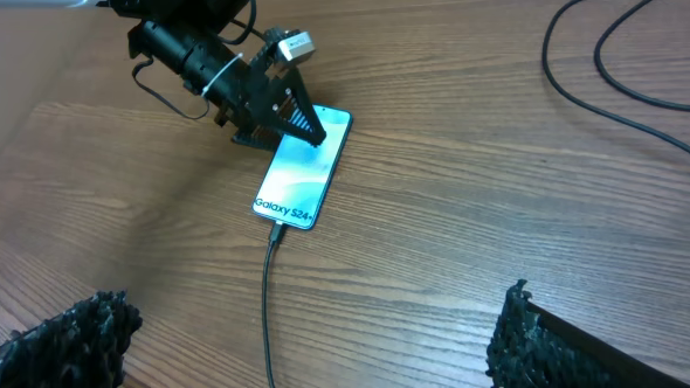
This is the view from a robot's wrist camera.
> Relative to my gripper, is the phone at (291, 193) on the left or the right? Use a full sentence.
From the hand's current position, the phone at (291, 193) is to the left.
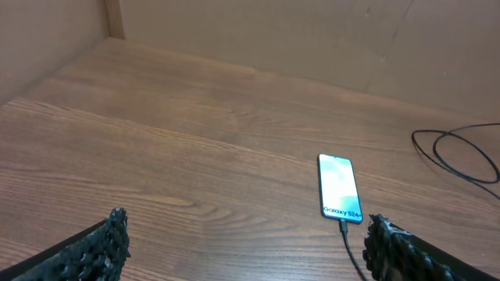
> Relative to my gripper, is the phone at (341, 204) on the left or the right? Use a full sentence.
From the hand's current position, the phone at (341, 204) is to the right.
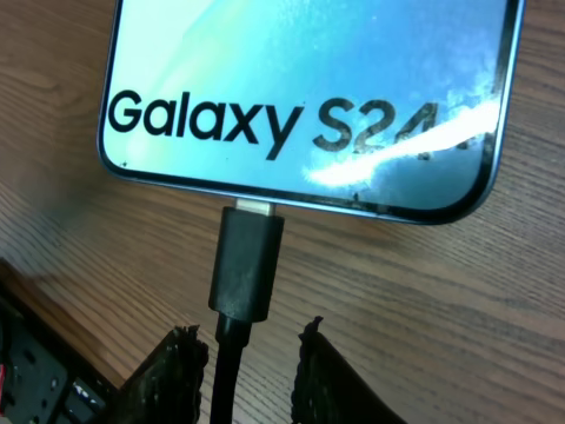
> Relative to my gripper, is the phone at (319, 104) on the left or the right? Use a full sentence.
From the hand's current position, the phone at (319, 104) is to the right.
